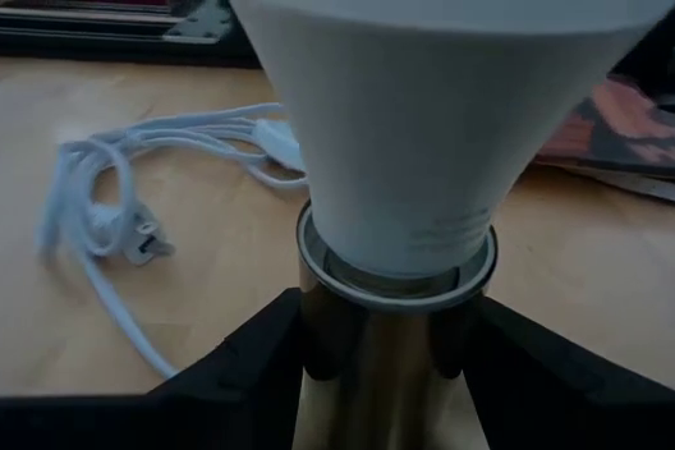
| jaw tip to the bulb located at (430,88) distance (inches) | 2.9 |
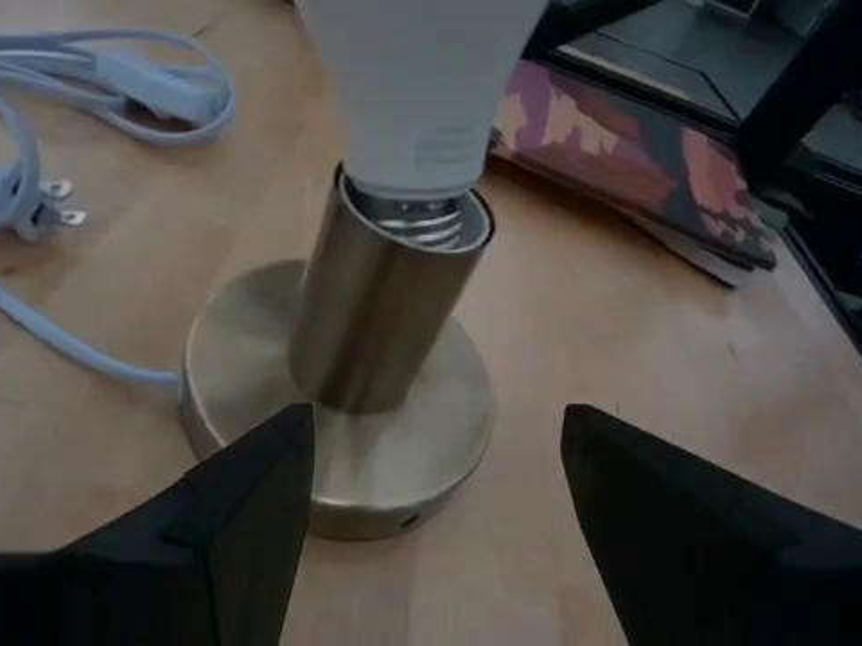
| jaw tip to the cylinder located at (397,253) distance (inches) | 1.6 |
